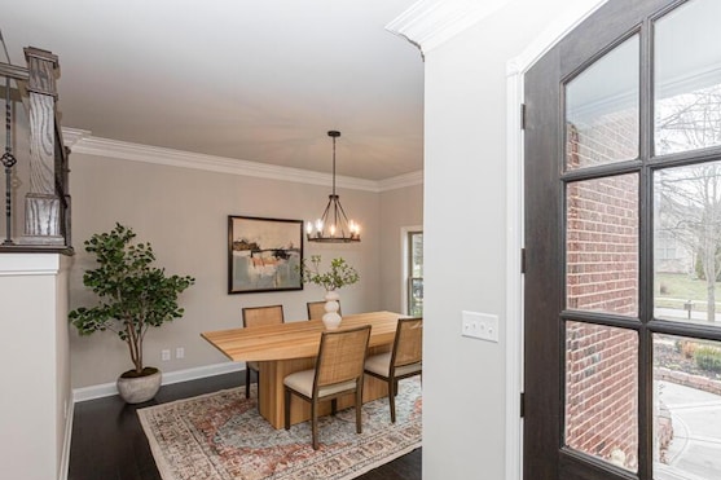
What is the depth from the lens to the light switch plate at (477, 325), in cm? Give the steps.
Edges: (461, 326), (499, 326)
True size across the line of sight ≈ 17.6 cm
Size in the image = 499 − 461 = 38 px
Focal length ≈ 400 px
Distance from the camera = focal length × true size / size in the image = 400 × 17.6 / 38 = 185.3 cm
